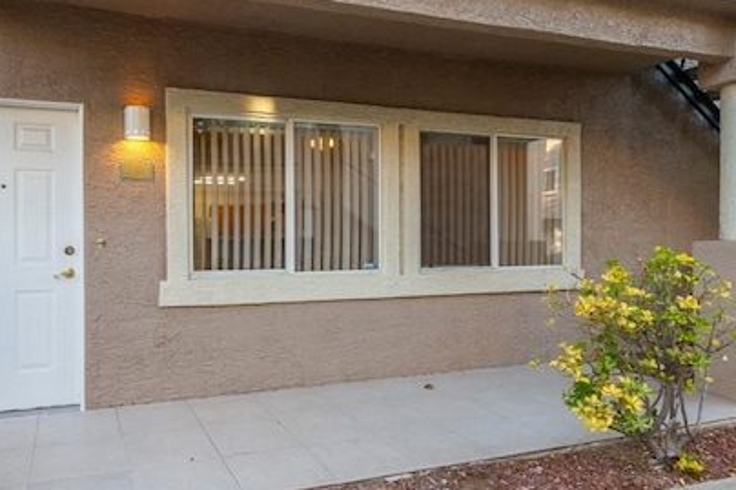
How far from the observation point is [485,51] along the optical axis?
18.3 feet

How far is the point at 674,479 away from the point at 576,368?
889mm

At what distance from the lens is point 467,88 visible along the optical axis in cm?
581

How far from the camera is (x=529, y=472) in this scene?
11.8 feet

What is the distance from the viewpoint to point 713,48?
16.7 feet

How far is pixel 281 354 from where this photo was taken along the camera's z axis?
4887mm

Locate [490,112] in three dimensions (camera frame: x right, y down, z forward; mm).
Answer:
(1237, -1389, 5953)

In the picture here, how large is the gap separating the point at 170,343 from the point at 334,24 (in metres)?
3.04

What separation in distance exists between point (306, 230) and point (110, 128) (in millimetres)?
1972

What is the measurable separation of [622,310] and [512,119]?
301 centimetres

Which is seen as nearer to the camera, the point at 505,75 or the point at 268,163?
the point at 268,163

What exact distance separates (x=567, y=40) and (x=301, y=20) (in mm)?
2092

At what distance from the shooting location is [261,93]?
480 cm

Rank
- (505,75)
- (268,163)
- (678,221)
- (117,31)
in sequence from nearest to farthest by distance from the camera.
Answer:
1. (117,31)
2. (268,163)
3. (505,75)
4. (678,221)

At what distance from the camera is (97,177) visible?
415 centimetres

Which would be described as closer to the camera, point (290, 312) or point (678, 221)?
point (290, 312)

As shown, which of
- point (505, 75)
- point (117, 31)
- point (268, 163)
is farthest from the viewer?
point (505, 75)

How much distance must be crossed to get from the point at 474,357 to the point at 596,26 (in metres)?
3.21

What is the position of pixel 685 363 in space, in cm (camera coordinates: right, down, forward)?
(192, 73, 373)

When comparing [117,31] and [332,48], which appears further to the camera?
[332,48]

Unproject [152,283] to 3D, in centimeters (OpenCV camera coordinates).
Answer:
(-182, 32, 436)

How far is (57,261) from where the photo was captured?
4103mm

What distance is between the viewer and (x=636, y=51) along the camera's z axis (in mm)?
4871
